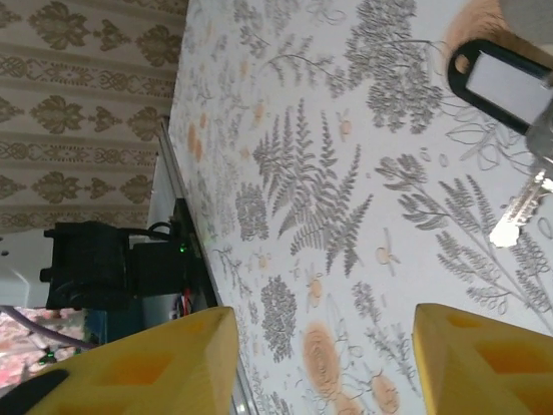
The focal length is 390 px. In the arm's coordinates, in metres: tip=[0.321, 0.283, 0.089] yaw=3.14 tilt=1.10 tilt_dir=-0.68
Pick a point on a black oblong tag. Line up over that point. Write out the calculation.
Black oblong tag: pixel (508, 88)
Spot straight below the gripper: (509, 292)
Error right in the image ≈ 0.009 m
Error up in the image ≈ 0.069 m
Image right, in the arm's axes = (cos(yaw), sin(yaw)) = (cos(3.14), sin(3.14)) = (-1.000, 0.002)
Image up, in the arm's axes = (-sin(yaw), cos(yaw)) = (-0.002, -1.000)
Move = error right × image right + error up × image up = 0.009 × (-1.000, 0.002) + 0.069 × (-0.002, -1.000) = (-0.009, -0.069) m
New position = tip + move = (0.321, 0.283) + (-0.009, -0.069) = (0.312, 0.214) m
Distance to move = √((-0.009)² + (-0.069)²) = 0.070 m
Lined up before the move (within 0.02 m)? 0.070 ≥ 0.02, so no
